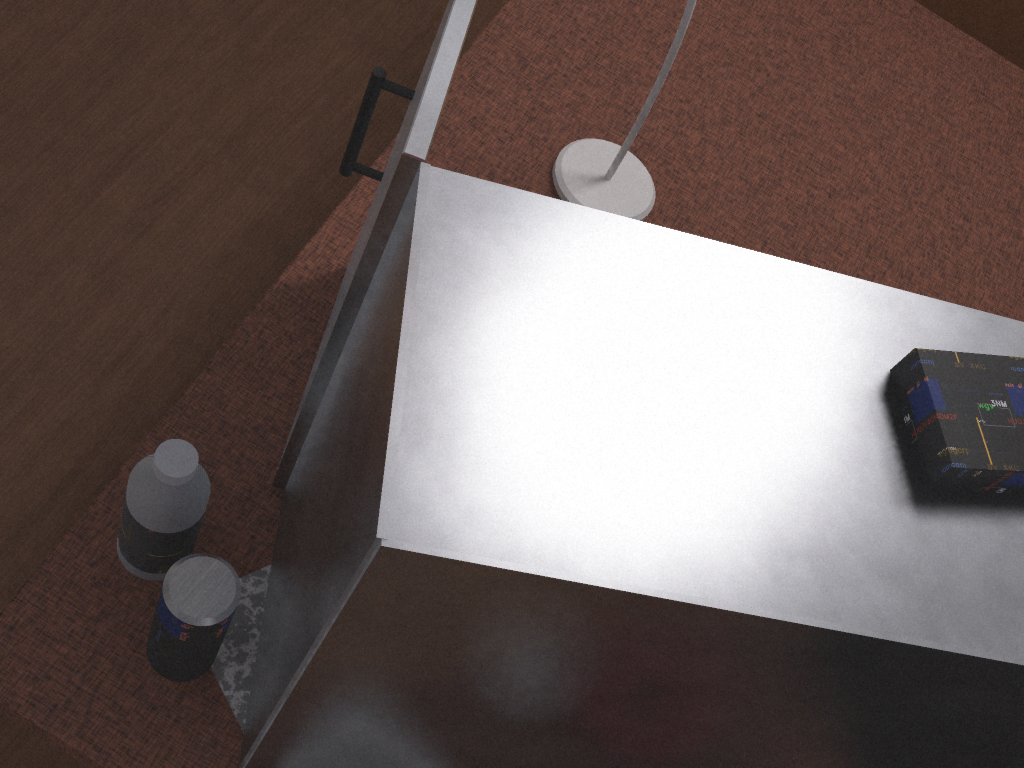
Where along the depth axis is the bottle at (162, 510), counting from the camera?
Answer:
0.908 m
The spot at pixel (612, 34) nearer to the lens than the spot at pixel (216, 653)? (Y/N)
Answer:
N
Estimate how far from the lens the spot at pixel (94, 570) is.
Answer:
0.994 m
